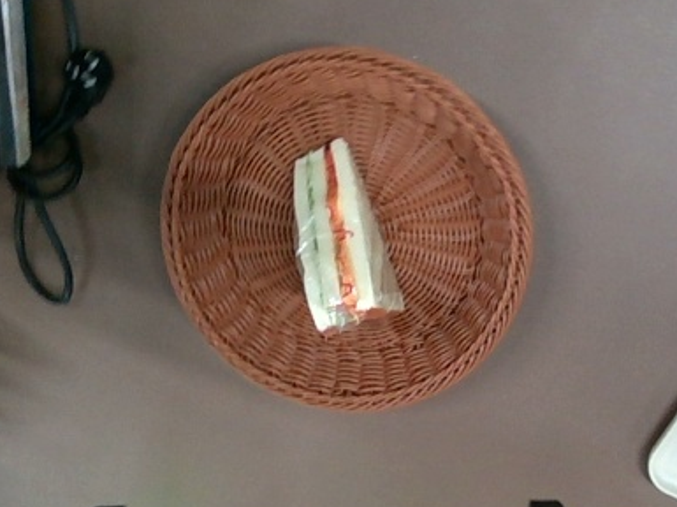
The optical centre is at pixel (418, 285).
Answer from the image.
Taking the point where the gripper's fingers meet when closed as the origin, give the x, y, z location of the sandwich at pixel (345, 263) in centimeters along the camera axes, x forward, y right, z down.
Answer:
(32.2, -3.9, -6.8)
